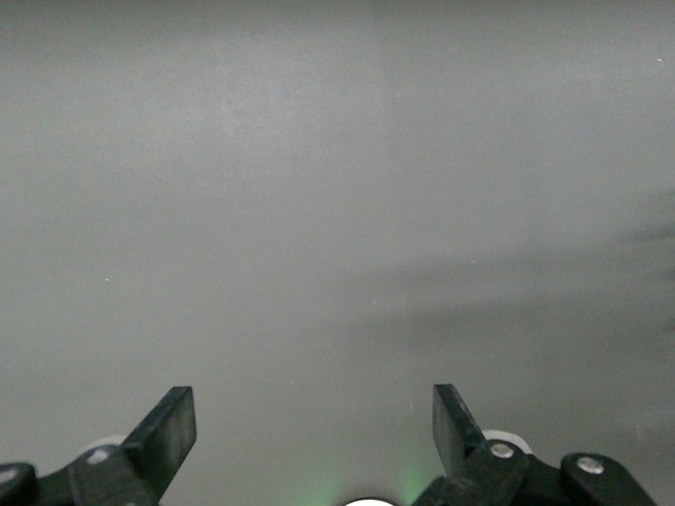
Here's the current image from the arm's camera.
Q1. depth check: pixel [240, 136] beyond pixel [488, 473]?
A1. Yes

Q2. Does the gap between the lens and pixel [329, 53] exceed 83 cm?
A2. No

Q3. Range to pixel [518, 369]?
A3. About 63.1 cm.

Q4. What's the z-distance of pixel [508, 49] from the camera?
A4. Its depth is about 53.7 cm.

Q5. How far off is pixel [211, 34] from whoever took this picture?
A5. It's roughly 53.7 cm from the lens.

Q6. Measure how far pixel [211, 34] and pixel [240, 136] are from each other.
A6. About 13.5 cm.

